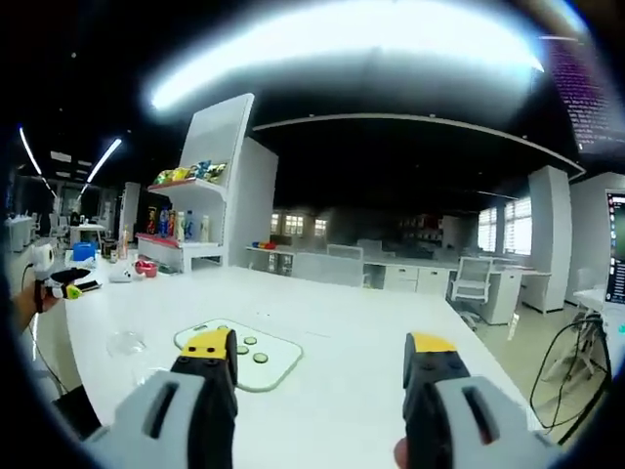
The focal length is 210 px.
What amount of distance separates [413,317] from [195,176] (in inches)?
52.01

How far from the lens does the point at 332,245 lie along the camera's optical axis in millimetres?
2388

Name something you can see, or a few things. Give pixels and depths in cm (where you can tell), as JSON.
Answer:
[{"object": "clear round petri dish", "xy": [127, 343]}, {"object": "table", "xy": [342, 322], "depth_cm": 62.0}, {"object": "board", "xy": [247, 357], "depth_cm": 36.2}]

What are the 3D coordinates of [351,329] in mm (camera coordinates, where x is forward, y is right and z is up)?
(571, 83, -283)

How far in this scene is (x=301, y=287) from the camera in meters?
1.029

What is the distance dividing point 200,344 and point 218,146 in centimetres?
159.3

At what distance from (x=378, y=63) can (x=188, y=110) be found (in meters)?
2.892

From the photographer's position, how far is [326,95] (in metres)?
2.291

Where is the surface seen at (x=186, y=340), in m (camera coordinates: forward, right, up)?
(0.357, -0.322, -0.246)

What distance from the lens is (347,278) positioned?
3.868ft

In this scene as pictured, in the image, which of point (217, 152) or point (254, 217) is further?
point (254, 217)

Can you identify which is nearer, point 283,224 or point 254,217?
point 254,217

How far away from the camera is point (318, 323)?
0.600 m

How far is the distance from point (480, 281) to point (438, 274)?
1.898 feet

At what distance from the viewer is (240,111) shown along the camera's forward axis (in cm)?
126.3

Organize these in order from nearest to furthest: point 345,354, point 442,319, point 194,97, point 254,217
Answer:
point 345,354 < point 442,319 < point 194,97 < point 254,217

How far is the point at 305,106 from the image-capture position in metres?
2.569

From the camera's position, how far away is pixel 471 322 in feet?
6.331
